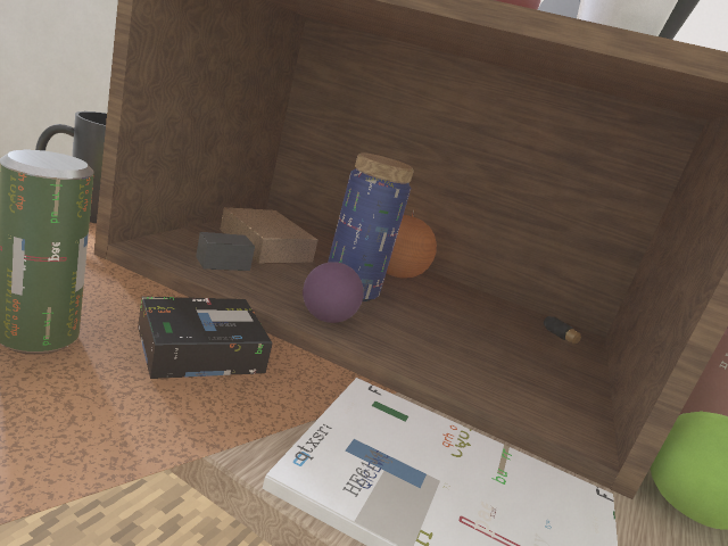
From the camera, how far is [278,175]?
2.590 ft

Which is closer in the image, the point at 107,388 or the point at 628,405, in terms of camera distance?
the point at 107,388

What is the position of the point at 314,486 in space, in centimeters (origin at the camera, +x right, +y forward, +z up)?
(-2.9, 31.6, -12.5)

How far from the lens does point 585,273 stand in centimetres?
66.2

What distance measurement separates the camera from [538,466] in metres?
0.391

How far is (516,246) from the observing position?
68.5 cm

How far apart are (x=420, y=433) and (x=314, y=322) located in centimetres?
15.6

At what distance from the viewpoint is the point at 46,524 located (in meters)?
1.165

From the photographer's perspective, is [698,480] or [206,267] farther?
[206,267]

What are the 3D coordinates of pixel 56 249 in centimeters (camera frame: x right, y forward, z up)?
(-20.1, 35.1, 1.5)

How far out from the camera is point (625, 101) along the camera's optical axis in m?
0.604

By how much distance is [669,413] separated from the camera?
0.378 m

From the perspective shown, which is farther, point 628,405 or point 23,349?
point 628,405

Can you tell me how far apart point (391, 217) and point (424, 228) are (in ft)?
0.394

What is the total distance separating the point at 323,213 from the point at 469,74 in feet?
0.889

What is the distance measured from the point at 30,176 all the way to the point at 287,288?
0.270 metres

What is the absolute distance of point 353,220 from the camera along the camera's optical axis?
0.540 m
